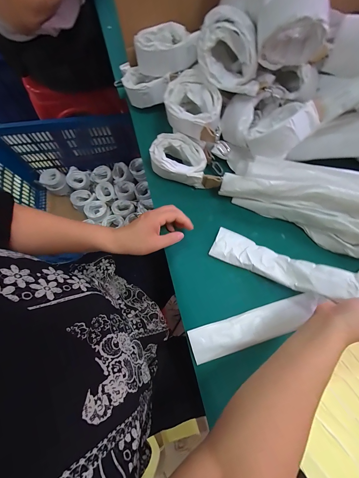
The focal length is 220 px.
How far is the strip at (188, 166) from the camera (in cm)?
42.6
